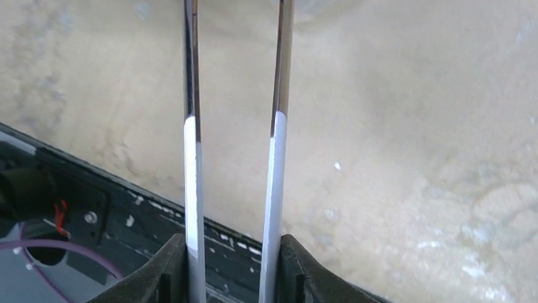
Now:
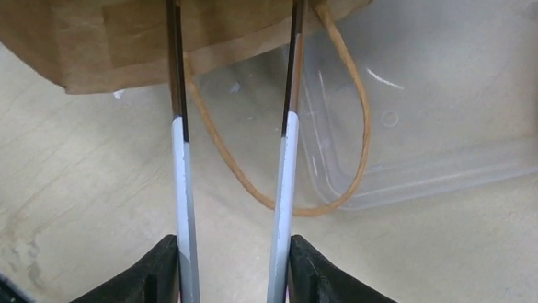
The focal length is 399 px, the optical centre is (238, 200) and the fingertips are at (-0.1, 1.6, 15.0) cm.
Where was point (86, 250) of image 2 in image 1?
[156, 136]
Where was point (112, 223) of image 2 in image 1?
[166, 109]
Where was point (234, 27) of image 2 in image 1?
out of view
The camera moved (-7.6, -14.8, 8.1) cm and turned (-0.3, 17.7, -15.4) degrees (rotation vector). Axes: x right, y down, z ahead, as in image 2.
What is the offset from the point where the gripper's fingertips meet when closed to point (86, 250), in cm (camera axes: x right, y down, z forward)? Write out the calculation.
In image 1: (156, 136)
Lens distortion: small
With the camera's turn undone = (156, 136) rotated by (0.3, -17.7, 15.4) degrees = (40, 87)
Shift in y = 87 - 250 = -163 px
Pixels from centre = 87 - 200 = -113 px
Depth = (focal length * move down - pixels from centre * move ahead) / shift = (399 * (-14.8) - (-113) * 8.1) / (-163) = (-5905.2 - (-915.3)) / (-163) = -4989.9 / (-163) = 30.6 cm
Right of the camera = (x - centre x) * depth / focal length = (86 - 238) * 30.6 / 399 = -11.7 cm
Down from the camera = (y - centre y) * depth / focal length = (250 - 200) * 30.6 / 399 = 3.8 cm
From the fingertips = (right, down, depth) - fingertips = (-11.7, 3.8, 30.6) - (-0.1, 1.6, 15.0) = (-11.6, 2.2, 15.6) cm
Would closing now pinch that exact spot? no
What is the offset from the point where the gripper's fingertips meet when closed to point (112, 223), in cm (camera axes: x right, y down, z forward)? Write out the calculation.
In image 1: (166, 109)
Lens distortion: small
With the camera's turn undone = (166, 109) rotated by (0.3, -17.7, 15.4) degrees = (60, 62)
Shift in y = 62 - 223 = -161 px
Pixels from centre = 62 - 200 = -138 px
Depth = (focal length * move down - pixels from centre * move ahead) / shift = (399 * (-14.8) - (-138) * 8.1) / (-161) = (-5905.2 - (-1117.8)) / (-161) = -4787.4 / (-161) = 29.7 cm
Right of the camera = (x - centre x) * depth / focal length = (112 - 238) * 29.7 / 399 = -9.4 cm
Down from the camera = (y - centre y) * depth / focal length = (223 - 200) * 29.7 / 399 = 1.7 cm
From the fingertips = (right, down, depth) - fingertips = (-9.4, 1.7, 29.7) - (-0.1, 1.6, 15.0) = (-9.3, 0.1, 14.7) cm
Would closing now pinch that exact spot? no
